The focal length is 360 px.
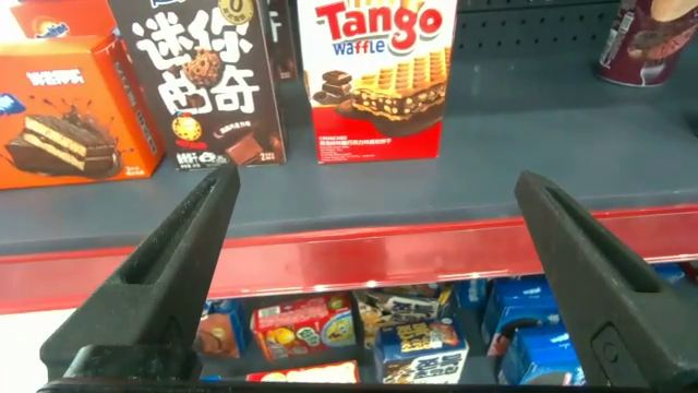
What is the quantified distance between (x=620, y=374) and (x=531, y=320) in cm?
48.4

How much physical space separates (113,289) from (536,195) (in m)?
0.117

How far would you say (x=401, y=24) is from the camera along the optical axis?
21.9 centimetres

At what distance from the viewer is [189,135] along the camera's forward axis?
0.838 feet

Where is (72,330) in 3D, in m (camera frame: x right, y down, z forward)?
(-0.051, 0.024, 0.066)

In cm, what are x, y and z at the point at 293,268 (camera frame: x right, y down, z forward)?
(-3.6, 4.5, 24.0)

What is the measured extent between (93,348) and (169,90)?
21.1 cm

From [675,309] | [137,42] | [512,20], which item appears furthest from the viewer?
[512,20]

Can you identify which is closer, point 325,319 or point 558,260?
point 558,260

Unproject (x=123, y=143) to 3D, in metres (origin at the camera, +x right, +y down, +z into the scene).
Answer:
(-0.164, -0.042, 0.261)

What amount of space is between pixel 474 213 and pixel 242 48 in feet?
0.595

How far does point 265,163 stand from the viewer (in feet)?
0.913

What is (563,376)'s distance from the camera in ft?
1.475

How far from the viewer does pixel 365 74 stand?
9.34 inches

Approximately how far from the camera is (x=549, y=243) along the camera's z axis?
105mm

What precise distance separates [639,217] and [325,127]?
223mm

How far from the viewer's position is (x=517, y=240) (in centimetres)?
23.9

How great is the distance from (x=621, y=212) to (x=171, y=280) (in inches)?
10.73

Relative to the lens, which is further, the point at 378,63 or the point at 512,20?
the point at 512,20

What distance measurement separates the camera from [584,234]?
0.312 feet

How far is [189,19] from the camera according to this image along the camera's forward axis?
20.9cm

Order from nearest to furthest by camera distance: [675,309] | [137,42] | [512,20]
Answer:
[675,309] → [137,42] → [512,20]

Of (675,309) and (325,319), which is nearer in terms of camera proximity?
(675,309)
